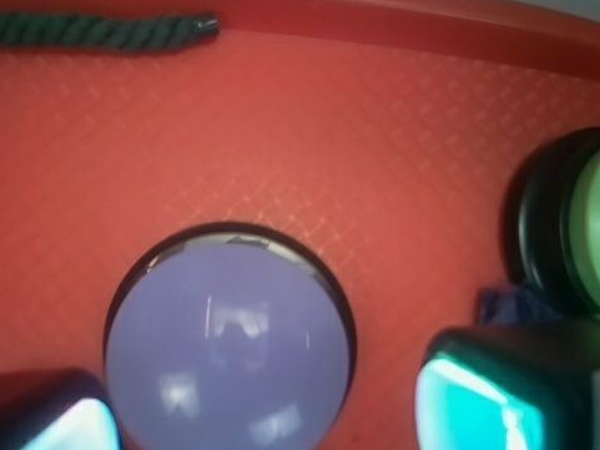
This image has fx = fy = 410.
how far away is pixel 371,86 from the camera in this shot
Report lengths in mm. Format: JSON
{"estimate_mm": 162}

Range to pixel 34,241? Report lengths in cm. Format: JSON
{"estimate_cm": 14.0}

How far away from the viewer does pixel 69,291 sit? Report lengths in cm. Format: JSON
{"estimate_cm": 14.0}

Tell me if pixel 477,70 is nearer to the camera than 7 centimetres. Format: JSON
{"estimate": false}

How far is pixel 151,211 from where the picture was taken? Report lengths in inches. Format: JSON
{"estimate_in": 5.8}

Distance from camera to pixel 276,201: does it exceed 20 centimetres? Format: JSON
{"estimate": false}

